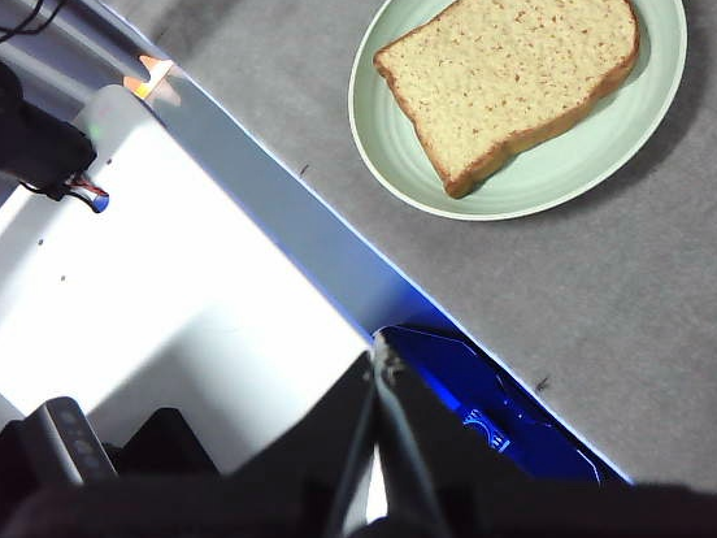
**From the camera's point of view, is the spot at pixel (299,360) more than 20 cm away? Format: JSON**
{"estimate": true}

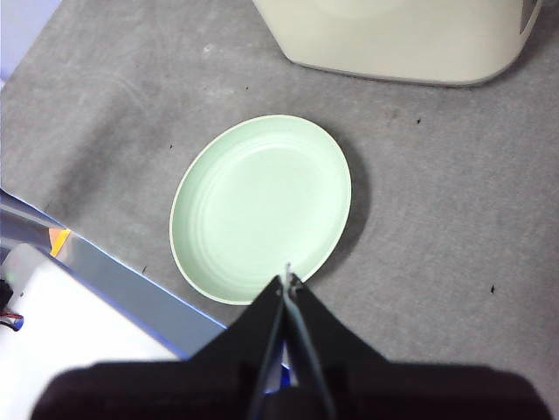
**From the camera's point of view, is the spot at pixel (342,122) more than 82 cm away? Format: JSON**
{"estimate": false}

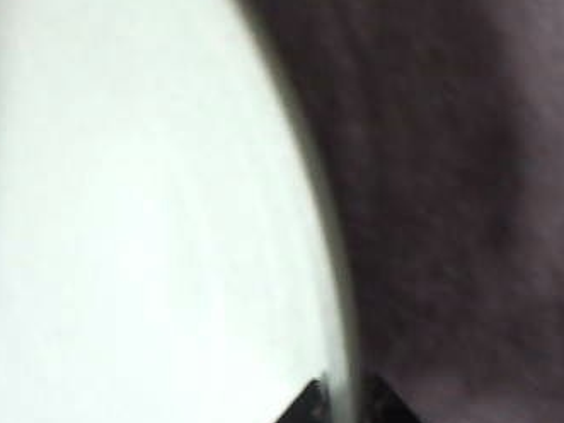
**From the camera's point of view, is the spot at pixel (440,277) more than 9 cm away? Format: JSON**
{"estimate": true}

